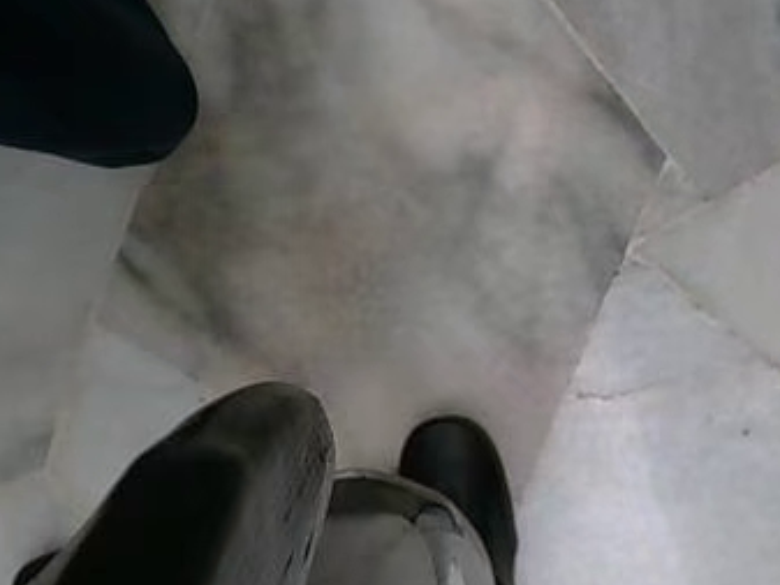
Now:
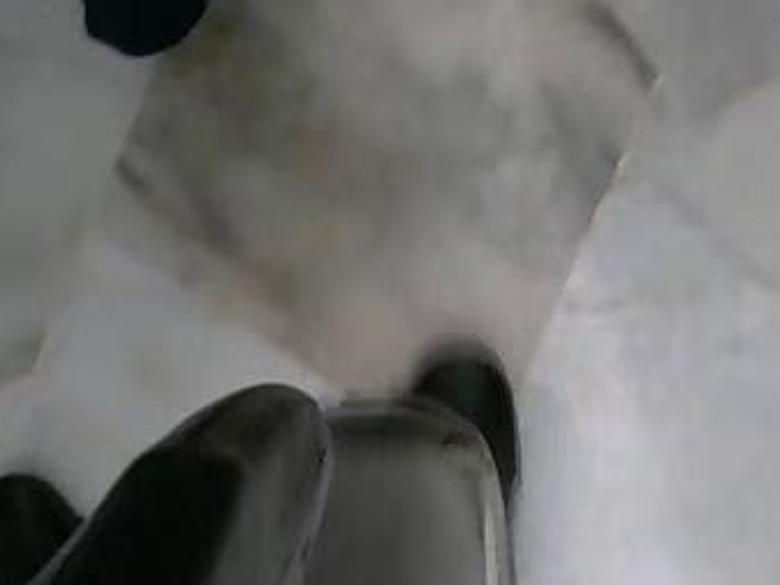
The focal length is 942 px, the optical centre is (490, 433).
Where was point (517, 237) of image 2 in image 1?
[525, 324]
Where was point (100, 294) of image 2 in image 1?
[106, 389]
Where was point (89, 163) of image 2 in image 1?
[89, 256]
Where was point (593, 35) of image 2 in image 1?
[598, 119]
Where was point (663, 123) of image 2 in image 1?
[670, 208]
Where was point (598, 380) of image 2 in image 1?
[609, 466]
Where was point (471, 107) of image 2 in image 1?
[475, 194]
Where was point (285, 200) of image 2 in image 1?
[290, 291]
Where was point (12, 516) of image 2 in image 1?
out of view
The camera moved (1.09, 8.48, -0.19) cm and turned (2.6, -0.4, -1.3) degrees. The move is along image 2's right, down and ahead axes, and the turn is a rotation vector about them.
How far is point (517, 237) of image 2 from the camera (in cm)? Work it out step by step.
Same point in image 1: (525, 324)
Lens distortion: small
Without the rotation = (525, 324) rotated by (-2.6, 0.4, 1.3) degrees = (533, 368)
Shift in y = 368 - 237 = 131 px
Pixels from centre = 368 - 433 = -65 px
Depth = (focal length * move down - pixels from centre * move ahead) / shift = (942 * 8.48 - (-65) * (-0.19)) / 131 = (7988.16 - 12.35) / 131 = 7975.81 / 131 = 60.9 cm
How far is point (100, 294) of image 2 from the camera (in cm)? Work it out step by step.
Same point in image 1: (106, 389)
Lens distortion: small
Without the rotation = (106, 389) rotated by (-2.6, 0.4, 1.3) degrees = (115, 423)
Shift in y = 423 - 294 = 129 px
Pixels from centre = 423 - 433 = -10 px
Depth = (focal length * move down - pixels from centre * move ahead) / shift = (942 * 8.48 - (-10) * (-0.19)) / 129 = (7988.16 - 1.9) / 129 = 7986.26 / 129 = 61.9 cm
